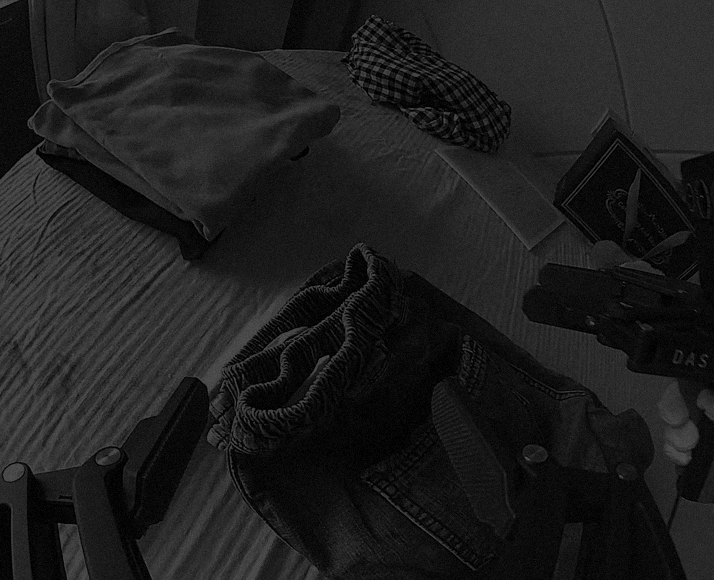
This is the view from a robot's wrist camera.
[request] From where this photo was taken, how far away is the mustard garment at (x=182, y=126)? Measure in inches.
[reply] 10.1
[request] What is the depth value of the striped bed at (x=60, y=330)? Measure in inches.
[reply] 7.6
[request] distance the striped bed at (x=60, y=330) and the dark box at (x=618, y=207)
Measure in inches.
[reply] 28.0
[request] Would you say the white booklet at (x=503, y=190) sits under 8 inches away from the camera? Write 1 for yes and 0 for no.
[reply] 0
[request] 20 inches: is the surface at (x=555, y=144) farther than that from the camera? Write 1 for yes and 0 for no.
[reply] 1
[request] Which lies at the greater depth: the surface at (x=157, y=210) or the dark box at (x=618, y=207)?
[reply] dark box at (x=618, y=207)
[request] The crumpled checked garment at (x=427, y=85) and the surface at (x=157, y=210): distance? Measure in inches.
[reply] 16.8
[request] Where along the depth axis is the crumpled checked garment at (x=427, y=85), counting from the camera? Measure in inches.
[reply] 18.6
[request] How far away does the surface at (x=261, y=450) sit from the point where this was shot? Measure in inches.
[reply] 6.4
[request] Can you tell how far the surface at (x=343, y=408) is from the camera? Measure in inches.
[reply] 7.1
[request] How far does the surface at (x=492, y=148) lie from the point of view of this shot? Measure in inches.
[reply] 20.8
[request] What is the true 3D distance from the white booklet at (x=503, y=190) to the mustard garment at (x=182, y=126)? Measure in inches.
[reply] 16.7
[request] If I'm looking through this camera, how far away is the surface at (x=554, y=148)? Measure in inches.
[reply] 29.0
